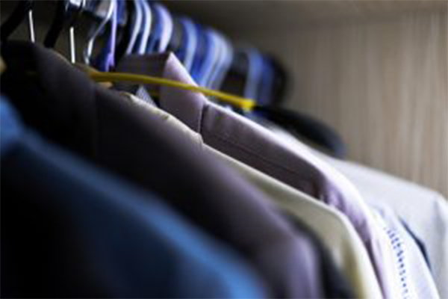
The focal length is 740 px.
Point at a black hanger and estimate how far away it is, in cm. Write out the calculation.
Pixel: (305, 128)
Edge pixels: (256, 105), (346, 149)
Size in pixels = sqrt((346 - 256)^2 + (149 - 105)^2) = 100 px
Real size ≈ 13.0 cm
Depth = focal length * real size / size in pixels = 740 * 13.0 / 100 = 96.2 cm
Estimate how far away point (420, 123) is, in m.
0.979
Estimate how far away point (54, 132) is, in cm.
58.1
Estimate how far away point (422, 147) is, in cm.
98.0
